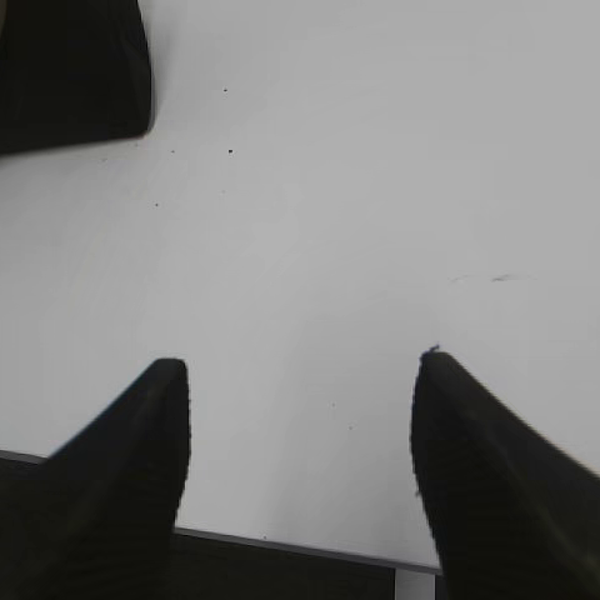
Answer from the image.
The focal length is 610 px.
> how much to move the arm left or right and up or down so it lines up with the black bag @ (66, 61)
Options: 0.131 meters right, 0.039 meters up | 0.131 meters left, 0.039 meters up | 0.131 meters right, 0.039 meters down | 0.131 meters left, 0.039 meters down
0.131 meters left, 0.039 meters up
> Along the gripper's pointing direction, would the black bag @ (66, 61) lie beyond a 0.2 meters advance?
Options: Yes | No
Yes
